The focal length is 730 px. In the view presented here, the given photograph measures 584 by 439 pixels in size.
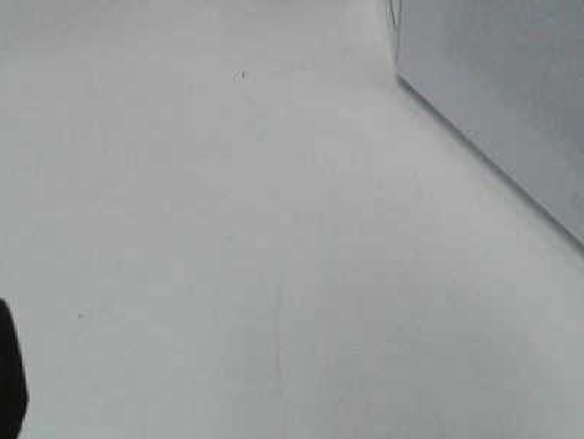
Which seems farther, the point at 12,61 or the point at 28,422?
the point at 12,61

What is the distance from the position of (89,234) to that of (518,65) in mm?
281

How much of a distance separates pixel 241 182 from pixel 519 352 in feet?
0.678

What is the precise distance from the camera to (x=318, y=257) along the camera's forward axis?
44.6cm

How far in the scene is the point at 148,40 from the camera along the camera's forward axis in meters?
0.595

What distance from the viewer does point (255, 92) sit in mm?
546

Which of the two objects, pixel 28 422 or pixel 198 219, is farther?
pixel 198 219

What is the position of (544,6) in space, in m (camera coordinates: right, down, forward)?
(0.130, -0.110, 0.372)

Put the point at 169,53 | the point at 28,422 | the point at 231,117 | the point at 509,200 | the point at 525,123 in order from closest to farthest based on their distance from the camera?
the point at 28,422 < the point at 525,123 < the point at 509,200 < the point at 231,117 < the point at 169,53

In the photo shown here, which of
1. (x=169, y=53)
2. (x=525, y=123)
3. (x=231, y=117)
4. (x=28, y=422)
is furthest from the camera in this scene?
(x=169, y=53)

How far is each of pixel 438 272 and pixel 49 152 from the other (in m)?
0.282

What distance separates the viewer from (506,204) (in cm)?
46.4

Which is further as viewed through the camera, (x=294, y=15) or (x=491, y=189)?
(x=294, y=15)

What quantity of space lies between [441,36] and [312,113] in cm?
11.1

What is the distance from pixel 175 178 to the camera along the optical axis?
496mm

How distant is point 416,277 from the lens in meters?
0.434

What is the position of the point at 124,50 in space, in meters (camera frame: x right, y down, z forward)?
(-0.133, -0.135, 0.586)

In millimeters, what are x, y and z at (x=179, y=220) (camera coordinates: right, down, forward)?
(-72, 1, 471)

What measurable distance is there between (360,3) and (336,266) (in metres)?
0.271

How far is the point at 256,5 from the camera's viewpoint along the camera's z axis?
24.30 inches

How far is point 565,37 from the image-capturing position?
0.369 meters

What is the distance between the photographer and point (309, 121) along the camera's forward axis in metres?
0.523

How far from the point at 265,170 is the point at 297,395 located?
0.165m
